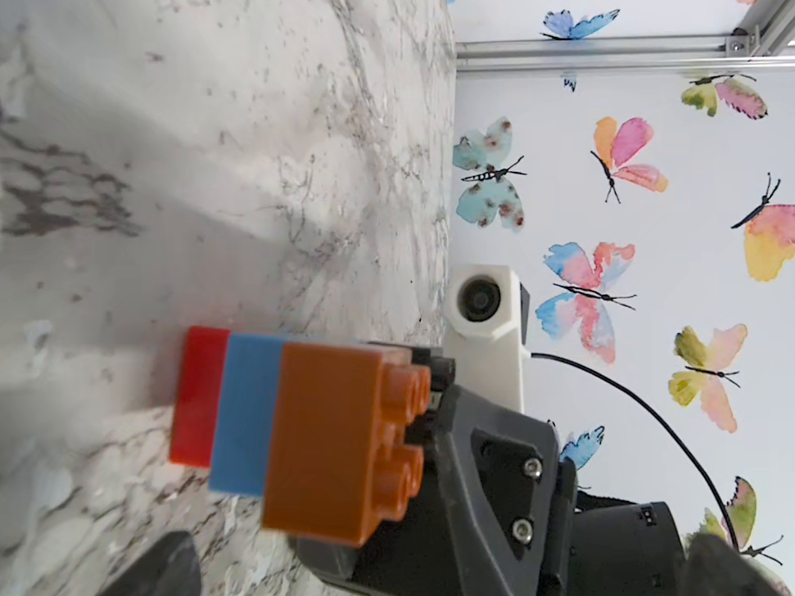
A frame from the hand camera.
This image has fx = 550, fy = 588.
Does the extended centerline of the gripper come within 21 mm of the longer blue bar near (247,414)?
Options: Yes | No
No
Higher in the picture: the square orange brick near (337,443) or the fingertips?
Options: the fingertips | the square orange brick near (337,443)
the square orange brick near (337,443)
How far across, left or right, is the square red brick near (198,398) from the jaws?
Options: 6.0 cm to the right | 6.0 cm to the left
6.0 cm to the left
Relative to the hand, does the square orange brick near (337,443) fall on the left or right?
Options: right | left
left
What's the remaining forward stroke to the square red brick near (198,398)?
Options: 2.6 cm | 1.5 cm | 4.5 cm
4.5 cm
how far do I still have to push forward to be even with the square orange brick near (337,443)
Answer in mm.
7 mm
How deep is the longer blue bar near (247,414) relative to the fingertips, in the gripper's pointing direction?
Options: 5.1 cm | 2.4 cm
2.4 cm
